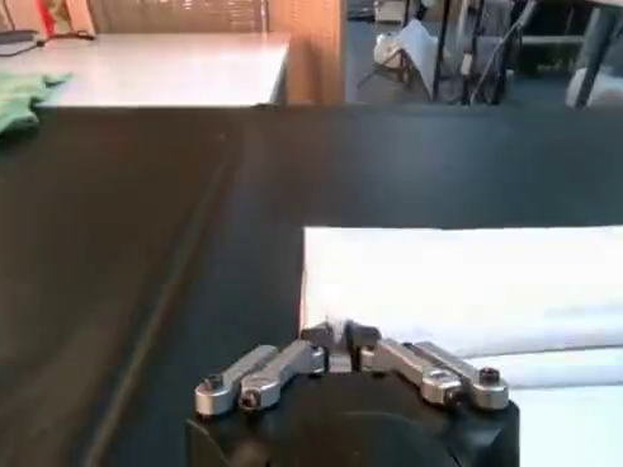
Query: Depth estimate for point (146, 34), please. Tell me briefly.
Result: Roughly 112.7 centimeters from the viewpoint.
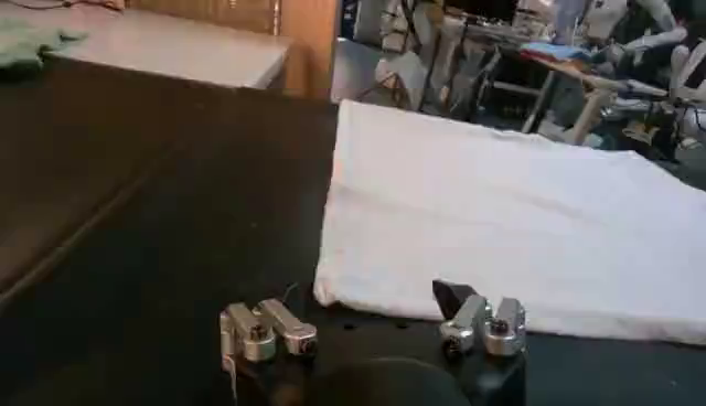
Query: Depth estimate for point (49, 94), please. Tell me briefly.
Result: Roughly 53.6 centimeters from the viewpoint.
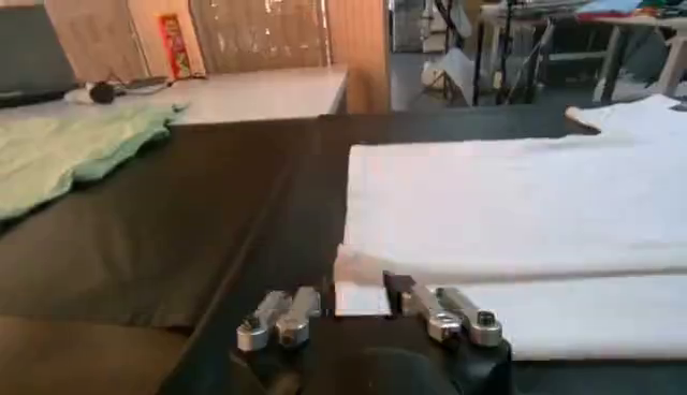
Query: Depth estimate for point (17, 75), please. Tell me briefly.
Result: Roughly 103.8 centimeters from the viewpoint.
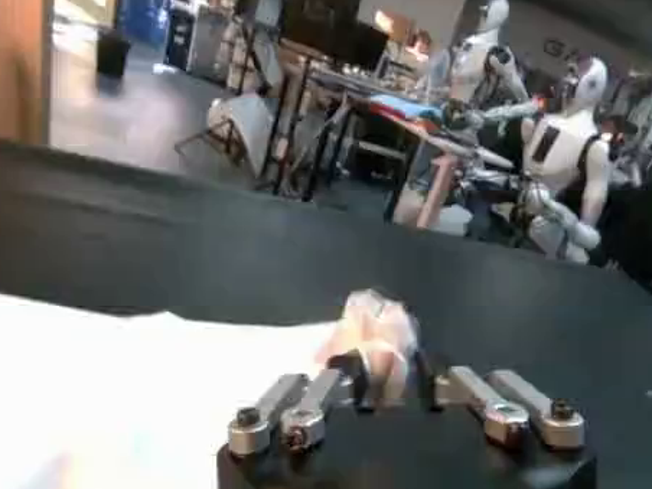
Query: Depth estimate for point (277, 119), please. Tell me briefly.
Result: Roughly 350.7 centimeters from the viewpoint.
